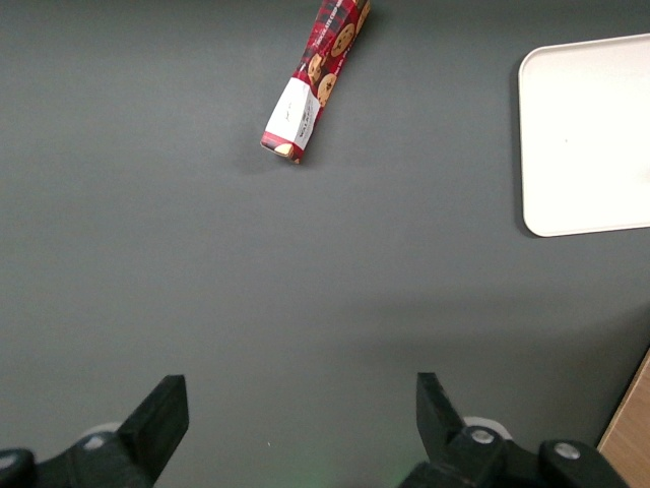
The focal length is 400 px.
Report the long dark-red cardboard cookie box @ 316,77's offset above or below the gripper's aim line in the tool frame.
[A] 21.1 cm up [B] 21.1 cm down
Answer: A
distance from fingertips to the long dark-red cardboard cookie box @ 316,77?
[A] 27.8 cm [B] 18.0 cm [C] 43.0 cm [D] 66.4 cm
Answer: C
